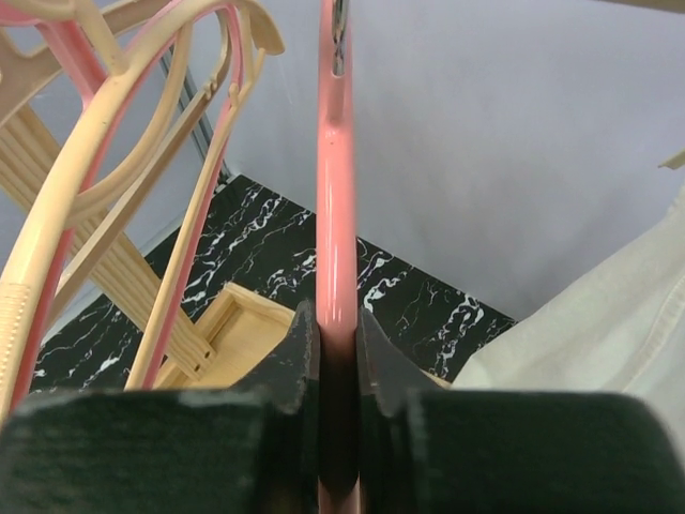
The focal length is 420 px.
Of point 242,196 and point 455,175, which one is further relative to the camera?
point 242,196

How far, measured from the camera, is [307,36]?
47.7 centimetres

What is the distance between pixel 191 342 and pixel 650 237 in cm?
49.5

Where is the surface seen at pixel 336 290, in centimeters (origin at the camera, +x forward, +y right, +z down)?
(11.5, -0.3, 0.8)

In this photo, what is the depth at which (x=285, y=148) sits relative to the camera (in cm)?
67.5

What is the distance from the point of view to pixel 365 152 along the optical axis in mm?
564

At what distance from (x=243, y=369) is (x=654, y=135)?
0.540 m

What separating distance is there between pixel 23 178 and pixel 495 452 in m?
0.354

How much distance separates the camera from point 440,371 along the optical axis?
590mm

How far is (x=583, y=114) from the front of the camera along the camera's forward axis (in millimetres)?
355

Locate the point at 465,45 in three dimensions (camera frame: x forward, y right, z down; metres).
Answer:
(0.375, 0.107, -0.195)

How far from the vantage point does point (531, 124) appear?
0.391 m

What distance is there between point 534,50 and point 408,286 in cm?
39.8

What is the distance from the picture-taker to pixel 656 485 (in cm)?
2.9

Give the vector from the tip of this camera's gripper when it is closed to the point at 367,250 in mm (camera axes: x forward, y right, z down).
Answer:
(569, 37, -39)

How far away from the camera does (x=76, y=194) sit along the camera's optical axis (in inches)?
5.34

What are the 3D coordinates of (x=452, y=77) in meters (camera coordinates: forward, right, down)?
(0.407, 0.103, -0.179)

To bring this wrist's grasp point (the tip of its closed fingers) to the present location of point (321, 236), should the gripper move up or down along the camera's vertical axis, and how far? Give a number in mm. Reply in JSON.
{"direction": "up", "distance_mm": 27}

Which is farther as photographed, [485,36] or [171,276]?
[485,36]

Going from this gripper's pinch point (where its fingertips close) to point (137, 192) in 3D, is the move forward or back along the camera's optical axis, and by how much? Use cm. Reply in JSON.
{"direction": "forward", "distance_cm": 14.5}

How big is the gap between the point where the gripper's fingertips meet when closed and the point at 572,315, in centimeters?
22.1

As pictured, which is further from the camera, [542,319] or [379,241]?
[379,241]

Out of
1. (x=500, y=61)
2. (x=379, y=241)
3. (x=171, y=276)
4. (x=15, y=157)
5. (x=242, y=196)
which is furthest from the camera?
(x=242, y=196)

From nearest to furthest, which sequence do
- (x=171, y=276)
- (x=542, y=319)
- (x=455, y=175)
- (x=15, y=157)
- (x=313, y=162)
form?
(x=171, y=276), (x=15, y=157), (x=542, y=319), (x=455, y=175), (x=313, y=162)

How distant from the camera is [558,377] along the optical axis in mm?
314

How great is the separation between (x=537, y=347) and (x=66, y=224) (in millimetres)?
334

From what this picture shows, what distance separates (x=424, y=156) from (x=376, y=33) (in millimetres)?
148
